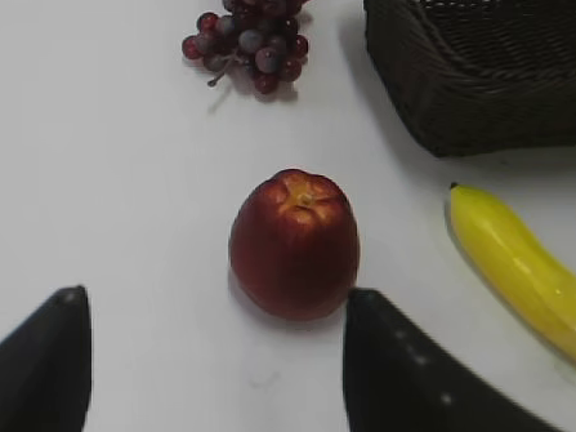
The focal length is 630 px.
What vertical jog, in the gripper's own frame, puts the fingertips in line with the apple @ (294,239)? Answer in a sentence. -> The up/down move of the end effector in its own frame that lines it up with the apple @ (294,239) is 0.073 meters down.
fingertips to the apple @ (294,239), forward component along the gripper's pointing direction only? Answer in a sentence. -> The gripper's remaining advance to be level with the apple @ (294,239) is 0.175 meters.
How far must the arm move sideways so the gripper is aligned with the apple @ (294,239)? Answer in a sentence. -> The horizontal offset in the image from the tool tip to the apple @ (294,239) is 0.041 meters to the right.
